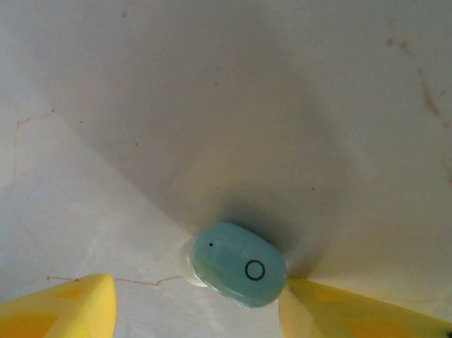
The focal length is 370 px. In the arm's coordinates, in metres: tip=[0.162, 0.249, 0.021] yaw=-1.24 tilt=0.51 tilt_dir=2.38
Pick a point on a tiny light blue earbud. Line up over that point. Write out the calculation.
Tiny light blue earbud: pixel (231, 259)
Going straight down, the gripper lands at: (205, 282)
Gap right in the image ≈ 0.008 m
Gap up in the image ≈ 0.020 m
Image right, in the arm's axes = (cos(yaw), sin(yaw)) = (cos(-1.24), sin(-1.24)) = (0.325, -0.946)
Image up, in the arm's axes = (-sin(yaw), cos(yaw)) = (0.946, 0.325)
Move = gap right * image right + gap up * image up = 0.008 * (0.325, -0.946) + 0.020 * (0.946, 0.325) = (0.022, -0.001) m
Goal = tip + move = (0.162, 0.249) + (0.022, -0.001) = (0.184, 0.248) m
Length of the move = sqrt(0.022^2 + (-0.001)^2) = 0.022 m
Already lined up (within 0.02 m)? 0.022 >= 0.02, so no
